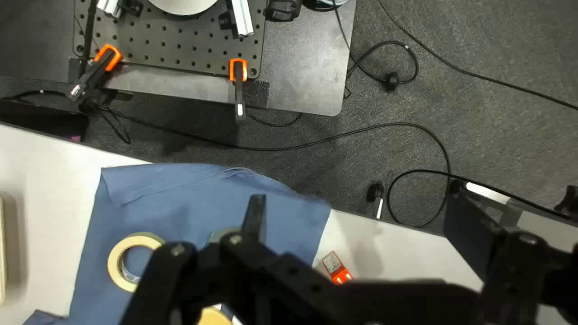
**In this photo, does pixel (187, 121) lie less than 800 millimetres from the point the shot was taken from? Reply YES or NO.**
NO

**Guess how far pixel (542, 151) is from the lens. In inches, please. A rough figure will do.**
60 inches

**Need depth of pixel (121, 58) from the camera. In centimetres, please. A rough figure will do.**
54 centimetres

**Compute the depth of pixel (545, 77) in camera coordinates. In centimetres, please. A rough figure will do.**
146 centimetres

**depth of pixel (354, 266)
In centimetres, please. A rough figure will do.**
70 centimetres

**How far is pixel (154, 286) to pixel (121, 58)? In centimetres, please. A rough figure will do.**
55 centimetres

